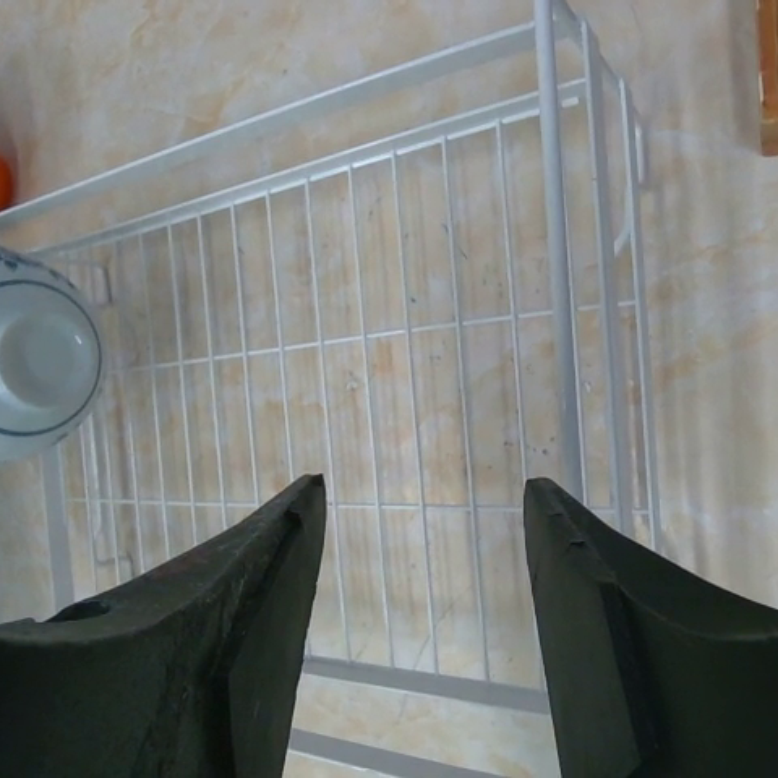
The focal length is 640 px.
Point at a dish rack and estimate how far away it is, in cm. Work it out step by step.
Location: (352, 295)
Opposite edges: (268, 112), (453, 700)
Size in pixels = √((453 − 268)² + (700 − 112)²) = 616 px
True size ≈ 35.7 cm
Depth = focal length × true size / size in pixels = 640 × 35.7 / 616 = 37.1 cm
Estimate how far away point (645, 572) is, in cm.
8.8
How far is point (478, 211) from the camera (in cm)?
33.0
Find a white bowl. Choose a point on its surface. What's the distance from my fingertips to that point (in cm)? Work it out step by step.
Where the fingertips would meet: pixel (424, 480), depth ≈ 14.9 cm
White bowl: pixel (13, 357), depth ≈ 29.9 cm
Ahead = object depth − fingertip depth = 29.9 − 14.9 = 15.0 cm
Right of the fingertips ≈ -19.9 cm
Down from the fingertips ≈ -3.8 cm
Total distance = √(ahead² + right² + down²) = √(15.0² + (-19.9)² + (-3.8)²) = 25.2 cm
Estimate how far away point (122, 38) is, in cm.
44.5
